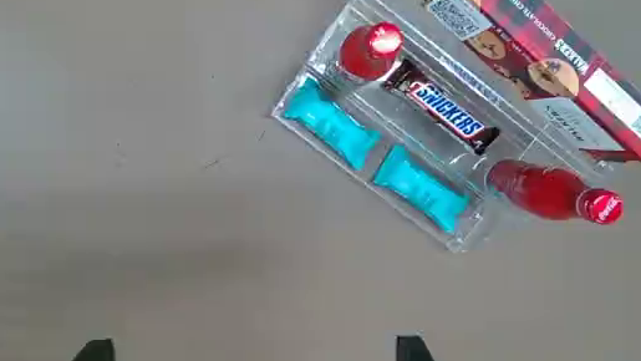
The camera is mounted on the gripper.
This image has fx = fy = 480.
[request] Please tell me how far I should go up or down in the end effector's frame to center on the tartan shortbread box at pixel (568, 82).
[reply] Up 10.1 centimeters.
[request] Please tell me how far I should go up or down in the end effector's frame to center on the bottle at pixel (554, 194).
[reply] Up 0.2 centimeters.
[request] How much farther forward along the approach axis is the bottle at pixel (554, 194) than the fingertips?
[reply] 28.3 centimeters.
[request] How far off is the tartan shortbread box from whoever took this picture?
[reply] 39.9 centimeters.
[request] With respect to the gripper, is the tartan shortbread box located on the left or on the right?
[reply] Right.
